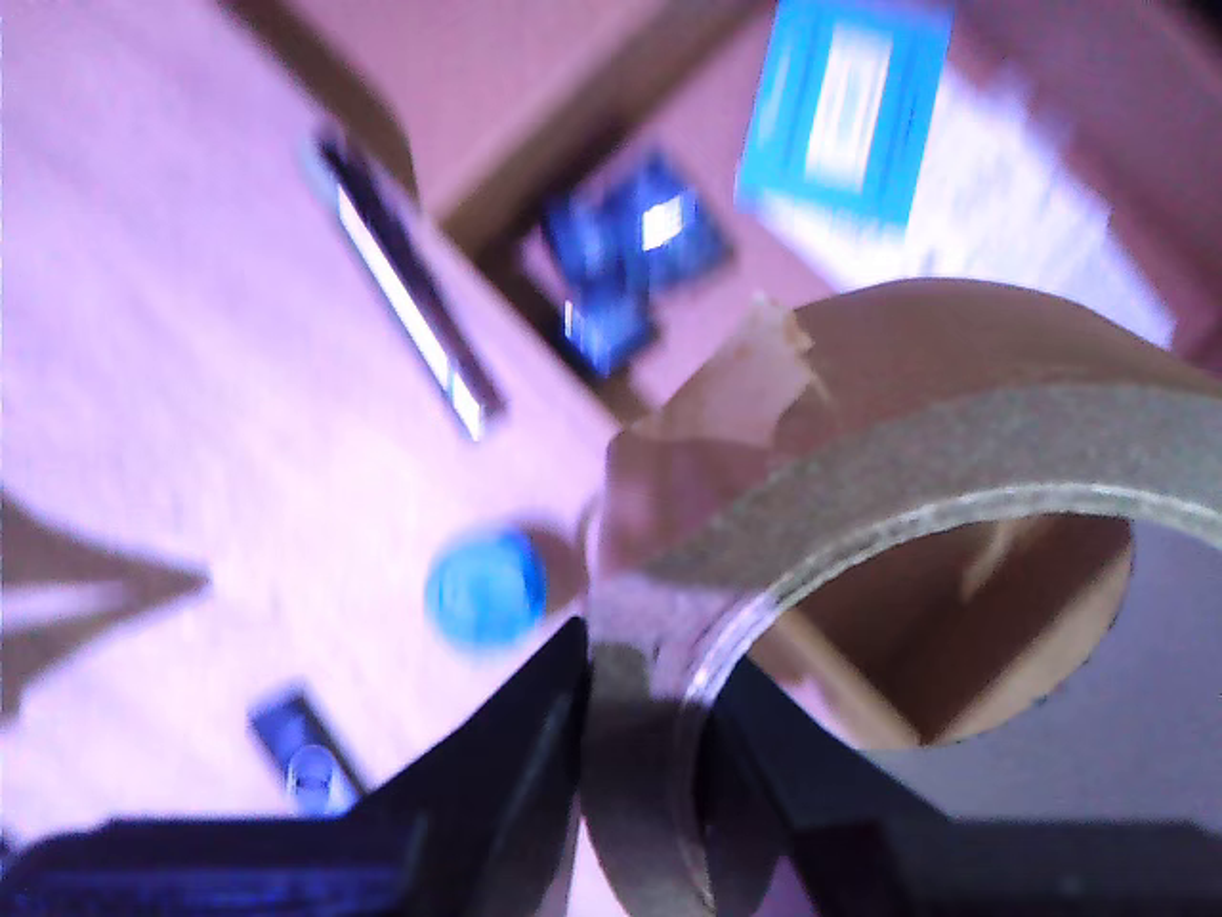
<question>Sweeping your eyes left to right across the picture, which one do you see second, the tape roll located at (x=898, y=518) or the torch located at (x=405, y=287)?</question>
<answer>the tape roll</answer>
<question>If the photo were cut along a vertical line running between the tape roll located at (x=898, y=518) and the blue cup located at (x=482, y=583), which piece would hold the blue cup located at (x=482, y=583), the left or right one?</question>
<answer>left</answer>
